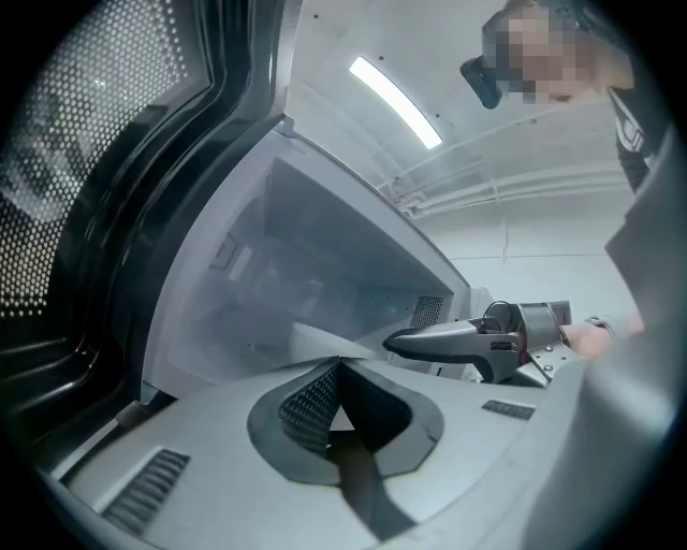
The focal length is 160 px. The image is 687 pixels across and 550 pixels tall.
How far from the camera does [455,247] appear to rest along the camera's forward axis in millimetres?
2059

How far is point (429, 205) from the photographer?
222.4 cm

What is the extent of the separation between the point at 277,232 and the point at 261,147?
0.766ft

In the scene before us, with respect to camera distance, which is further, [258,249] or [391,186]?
[391,186]

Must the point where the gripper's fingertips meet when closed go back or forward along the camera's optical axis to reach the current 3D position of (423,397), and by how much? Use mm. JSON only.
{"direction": "back", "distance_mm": 56}

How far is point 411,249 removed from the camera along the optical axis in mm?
172

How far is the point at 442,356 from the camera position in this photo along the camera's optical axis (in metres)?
0.10

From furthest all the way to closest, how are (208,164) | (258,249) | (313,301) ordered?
(313,301) > (258,249) > (208,164)

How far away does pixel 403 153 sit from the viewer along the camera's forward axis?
2146 millimetres

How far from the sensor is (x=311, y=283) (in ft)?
1.32

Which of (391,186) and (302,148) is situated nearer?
(302,148)

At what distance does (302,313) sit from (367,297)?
168 mm

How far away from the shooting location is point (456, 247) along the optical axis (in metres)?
2.04

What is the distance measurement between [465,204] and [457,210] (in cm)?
54.0

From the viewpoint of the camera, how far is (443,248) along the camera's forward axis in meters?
2.21

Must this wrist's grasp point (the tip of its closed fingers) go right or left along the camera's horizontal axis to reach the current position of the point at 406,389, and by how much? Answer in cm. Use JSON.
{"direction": "right", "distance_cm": 2.0}

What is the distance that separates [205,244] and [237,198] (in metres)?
0.04

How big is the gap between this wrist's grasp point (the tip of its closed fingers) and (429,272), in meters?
0.14

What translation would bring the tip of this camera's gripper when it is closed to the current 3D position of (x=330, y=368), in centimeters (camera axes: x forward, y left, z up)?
(-2.1, 1.6, -0.2)

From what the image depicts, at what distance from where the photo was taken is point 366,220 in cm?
15.0

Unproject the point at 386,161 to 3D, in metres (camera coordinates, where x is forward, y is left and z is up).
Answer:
(2.381, -0.739, 1.957)

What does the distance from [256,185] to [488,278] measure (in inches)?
88.65

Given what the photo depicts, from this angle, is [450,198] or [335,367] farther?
[450,198]

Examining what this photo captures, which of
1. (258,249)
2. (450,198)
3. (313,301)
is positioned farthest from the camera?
(450,198)

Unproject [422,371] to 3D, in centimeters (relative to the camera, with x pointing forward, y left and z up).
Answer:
(20.0, -11.3, -13.6)

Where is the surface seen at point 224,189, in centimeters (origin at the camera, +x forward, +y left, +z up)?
(8.5, 7.8, 5.7)

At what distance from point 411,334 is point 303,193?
160 mm
